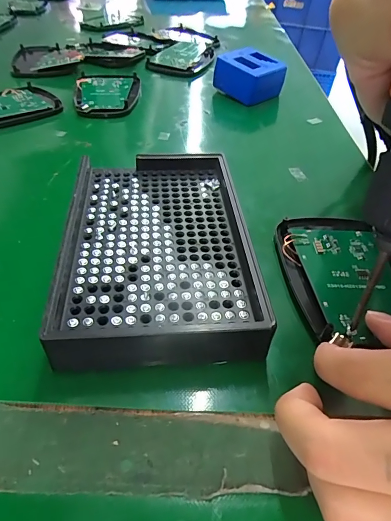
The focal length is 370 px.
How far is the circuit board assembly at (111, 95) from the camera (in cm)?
35.7
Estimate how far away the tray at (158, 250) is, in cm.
19.3
